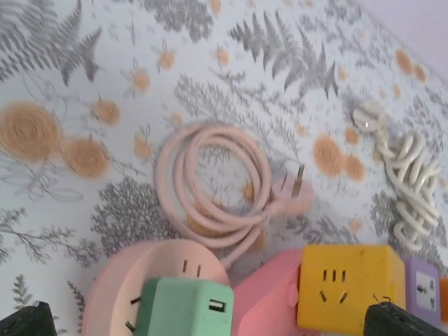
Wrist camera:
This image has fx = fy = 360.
Operator: From the camera's view, would pushing the yellow cube socket at (351, 273) on its right side make it slide toward the pink round socket at (176, 258)?
Robot: yes
Operator: If the photo is flipped horizontally, on which side of the yellow cube socket at (351, 273) would the pink round socket at (176, 258) appear: right or left?
Robot: right
Operator: Moving your eyes upward from the bottom of the picture, which do you hit first: the pink round socket at (176, 258) or the green adapter?
Robot: the green adapter
